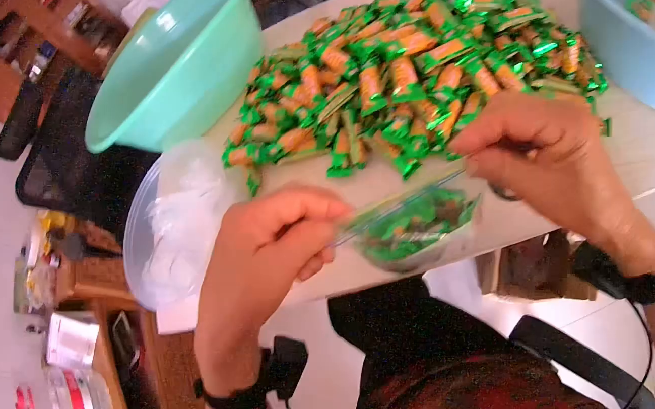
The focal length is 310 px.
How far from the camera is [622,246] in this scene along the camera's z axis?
11.9 centimetres

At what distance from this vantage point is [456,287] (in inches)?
37.51

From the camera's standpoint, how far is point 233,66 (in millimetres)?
528

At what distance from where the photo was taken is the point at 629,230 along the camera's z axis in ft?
0.38

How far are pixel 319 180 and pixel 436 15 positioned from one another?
0.27 metres

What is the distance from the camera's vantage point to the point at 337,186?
397 mm

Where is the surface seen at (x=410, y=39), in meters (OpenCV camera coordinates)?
(0.089, -0.199, 0.320)

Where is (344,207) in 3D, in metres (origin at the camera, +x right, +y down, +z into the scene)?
(0.011, 0.002, 0.209)

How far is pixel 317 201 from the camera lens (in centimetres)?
20.1

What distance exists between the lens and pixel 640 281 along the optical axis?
135mm

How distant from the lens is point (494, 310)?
2.918ft

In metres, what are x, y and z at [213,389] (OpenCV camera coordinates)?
(-0.094, 0.136, 0.194)

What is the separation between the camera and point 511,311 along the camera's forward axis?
2.814ft
